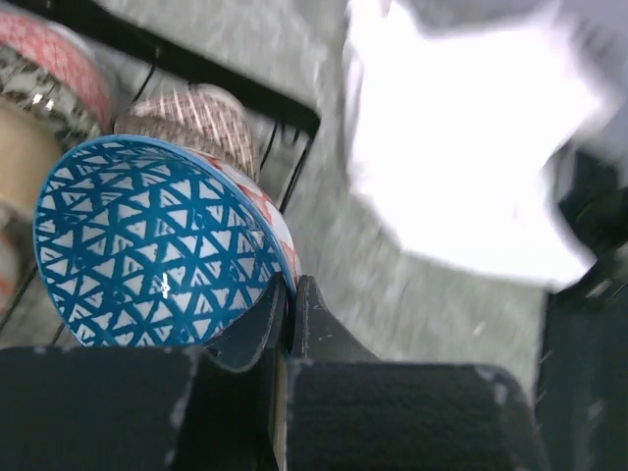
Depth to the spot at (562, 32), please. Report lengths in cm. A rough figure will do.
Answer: 43
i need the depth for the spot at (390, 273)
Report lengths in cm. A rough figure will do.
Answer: 39
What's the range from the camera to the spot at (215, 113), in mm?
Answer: 263
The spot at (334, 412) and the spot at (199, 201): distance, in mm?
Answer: 153
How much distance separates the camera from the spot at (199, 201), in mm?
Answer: 171
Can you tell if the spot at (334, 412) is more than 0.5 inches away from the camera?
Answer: yep
